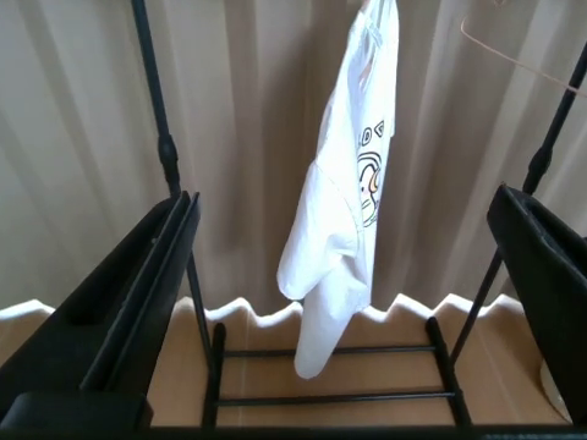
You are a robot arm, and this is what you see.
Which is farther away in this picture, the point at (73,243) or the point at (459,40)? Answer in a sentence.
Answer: Of the two, the point at (73,243) and the point at (459,40), the farther is the point at (73,243).
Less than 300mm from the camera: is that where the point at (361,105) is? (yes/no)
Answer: no
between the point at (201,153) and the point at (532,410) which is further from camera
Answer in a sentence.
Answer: Of the point at (201,153) and the point at (532,410), the camera is farther from the point at (532,410).
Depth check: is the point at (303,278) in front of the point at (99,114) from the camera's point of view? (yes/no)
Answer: yes
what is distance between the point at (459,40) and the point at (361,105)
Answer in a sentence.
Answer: The distance of the point at (459,40) from the point at (361,105) is about 374mm.
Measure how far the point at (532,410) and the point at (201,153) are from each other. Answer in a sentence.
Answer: Between the point at (532,410) and the point at (201,153), the distance is 1254mm.
